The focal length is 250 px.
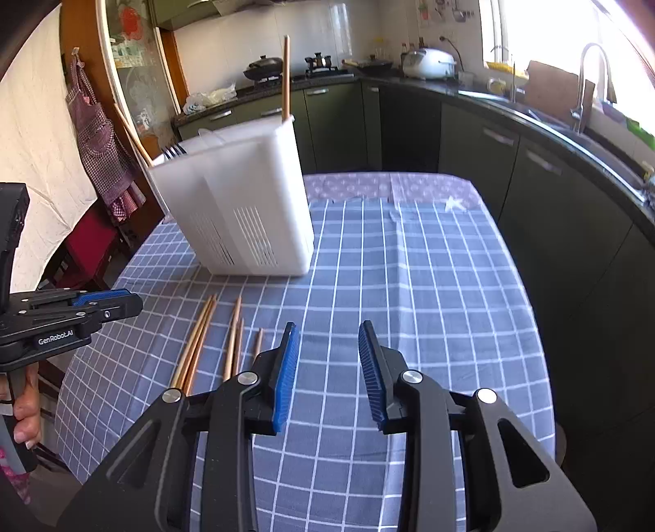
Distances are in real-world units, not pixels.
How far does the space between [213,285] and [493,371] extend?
31.1 cm

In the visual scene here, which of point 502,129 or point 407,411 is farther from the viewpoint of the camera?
point 502,129

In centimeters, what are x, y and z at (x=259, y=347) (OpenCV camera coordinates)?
(-6.1, 7.1, 22.0)

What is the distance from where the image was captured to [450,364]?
0.604ft

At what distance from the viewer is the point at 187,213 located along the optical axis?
222 millimetres

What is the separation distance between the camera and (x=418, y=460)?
0.142 ft

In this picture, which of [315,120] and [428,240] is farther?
[315,120]

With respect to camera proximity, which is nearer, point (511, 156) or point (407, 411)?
point (407, 411)

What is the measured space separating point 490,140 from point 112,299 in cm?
94.0

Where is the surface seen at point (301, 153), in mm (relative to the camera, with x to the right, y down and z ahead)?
(-178, -844, 1680)

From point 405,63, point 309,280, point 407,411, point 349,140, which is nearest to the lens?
point 407,411

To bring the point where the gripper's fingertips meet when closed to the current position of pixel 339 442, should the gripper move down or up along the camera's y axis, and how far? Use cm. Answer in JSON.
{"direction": "down", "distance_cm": 9.2}

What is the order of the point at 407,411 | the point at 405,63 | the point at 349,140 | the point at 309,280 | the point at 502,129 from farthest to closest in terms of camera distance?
the point at 349,140
the point at 405,63
the point at 502,129
the point at 309,280
the point at 407,411

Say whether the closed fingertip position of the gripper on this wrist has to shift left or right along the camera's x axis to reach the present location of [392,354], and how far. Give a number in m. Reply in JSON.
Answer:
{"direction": "right", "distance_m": 0.024}

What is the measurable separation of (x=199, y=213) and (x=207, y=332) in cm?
12.3

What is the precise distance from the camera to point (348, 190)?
1.269 feet

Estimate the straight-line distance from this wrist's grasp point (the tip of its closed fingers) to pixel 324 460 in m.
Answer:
0.106

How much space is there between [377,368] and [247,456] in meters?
0.052

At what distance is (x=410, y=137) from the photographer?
1105 millimetres

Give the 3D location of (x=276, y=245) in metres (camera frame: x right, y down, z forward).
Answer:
(-0.048, -0.024, 0.242)

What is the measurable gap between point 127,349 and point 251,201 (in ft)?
0.806

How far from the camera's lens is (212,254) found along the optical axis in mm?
267

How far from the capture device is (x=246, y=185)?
191 mm

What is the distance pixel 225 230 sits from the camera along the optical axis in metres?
0.234

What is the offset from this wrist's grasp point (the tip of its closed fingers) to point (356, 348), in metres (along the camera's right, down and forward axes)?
(0.026, 0.031, 0.081)

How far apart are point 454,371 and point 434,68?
158.9 cm

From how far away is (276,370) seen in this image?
0.082 m
